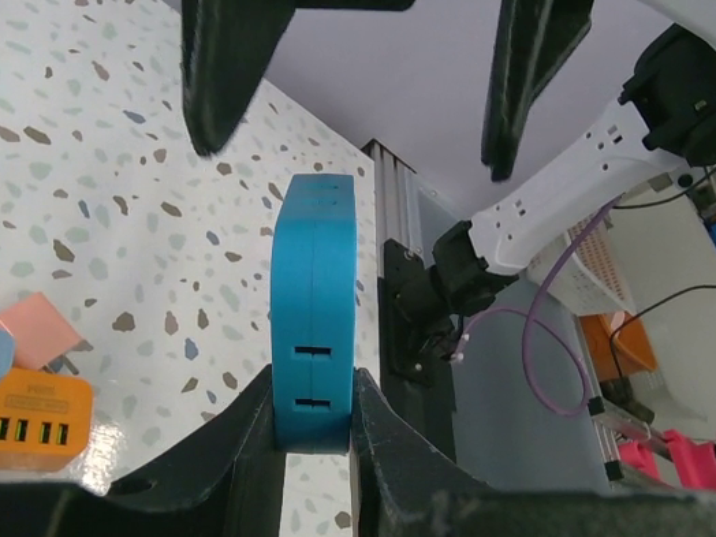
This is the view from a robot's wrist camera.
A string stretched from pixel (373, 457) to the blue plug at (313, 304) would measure 32 millimetres.
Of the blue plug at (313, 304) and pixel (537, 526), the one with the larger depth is the blue plug at (313, 304).
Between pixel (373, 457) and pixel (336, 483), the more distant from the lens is pixel (336, 483).
